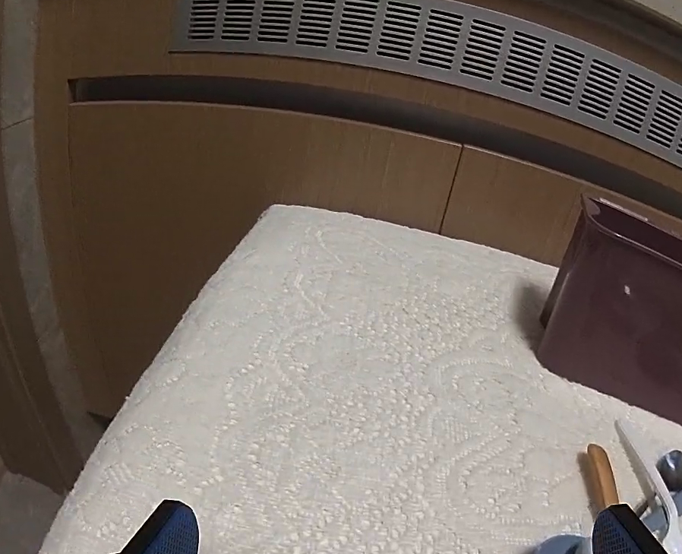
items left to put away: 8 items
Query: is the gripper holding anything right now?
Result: nothing that i can see
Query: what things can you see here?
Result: lacy white cloth, dark purple container, some utensils, wooden cabinets, metal vent, gripper tips
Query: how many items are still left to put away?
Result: 8 items
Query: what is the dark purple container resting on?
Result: it's sitting on the surface covered with a white lacy cloth.
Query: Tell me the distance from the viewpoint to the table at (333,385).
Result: 24.3 cm
